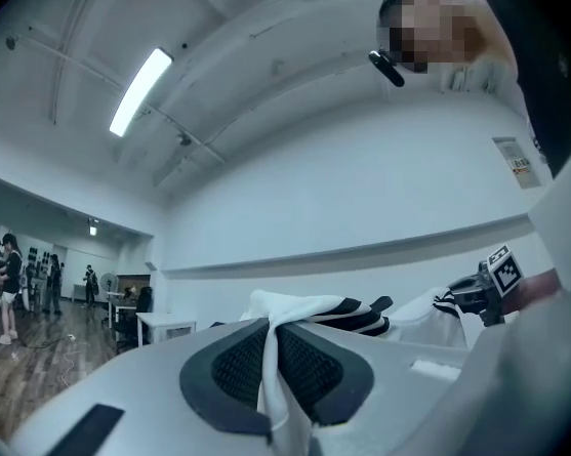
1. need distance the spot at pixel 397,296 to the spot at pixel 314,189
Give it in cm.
107.3 centimeters
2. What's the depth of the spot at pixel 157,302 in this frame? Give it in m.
2.091 meters
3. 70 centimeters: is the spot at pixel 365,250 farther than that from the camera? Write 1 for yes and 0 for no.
1
